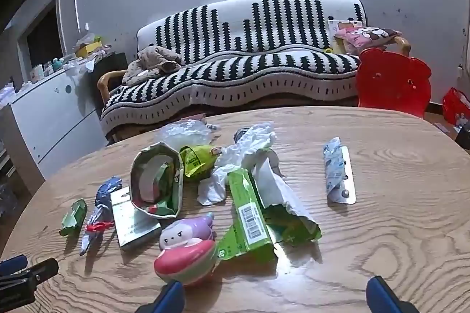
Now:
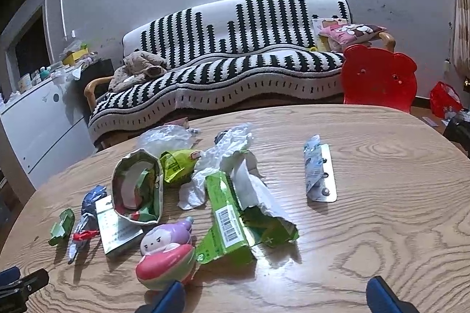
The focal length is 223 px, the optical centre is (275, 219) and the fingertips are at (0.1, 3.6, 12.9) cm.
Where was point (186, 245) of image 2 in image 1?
[208, 240]
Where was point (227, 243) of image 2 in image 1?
[250, 240]
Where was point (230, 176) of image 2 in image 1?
[252, 173]
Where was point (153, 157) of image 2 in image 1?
[173, 151]
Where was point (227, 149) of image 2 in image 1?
[249, 147]
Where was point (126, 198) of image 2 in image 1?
[144, 191]
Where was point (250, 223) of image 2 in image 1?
[271, 221]
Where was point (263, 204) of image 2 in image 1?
[288, 203]
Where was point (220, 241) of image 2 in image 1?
[242, 238]
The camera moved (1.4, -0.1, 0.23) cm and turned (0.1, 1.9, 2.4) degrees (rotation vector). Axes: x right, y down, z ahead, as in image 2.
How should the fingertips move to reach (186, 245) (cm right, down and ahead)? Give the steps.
In image 1: (208, 240)
Lens distortion: too large to triangulate
Estimated depth: about 17.4 cm
Right of the camera: about -7.4 cm
Down from the camera: about 2.1 cm
Offset = (right, down, depth) - fingertips = (-7.4, 2.1, 17.4) - (0.1, 3.6, 12.9) = (-7.5, -1.5, 4.5) cm
Between the fingers? no
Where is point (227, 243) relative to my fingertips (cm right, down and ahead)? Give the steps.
In image 1: (250, 240)
Lens distortion: too large to triangulate
Estimated depth: about 18.3 cm
Right of the camera = (x - centre x) * depth / focal length = (227 - 275) * 18.3 / 223 = -3.9 cm
Down from the camera = (y - centre y) * depth / focal length = (243 - 219) * 18.3 / 223 = 2.0 cm
Offset = (right, down, depth) - fingertips = (-3.9, 2.0, 18.3) - (0.1, 3.6, 12.9) = (-4.0, -1.6, 5.4) cm
Between the fingers? no
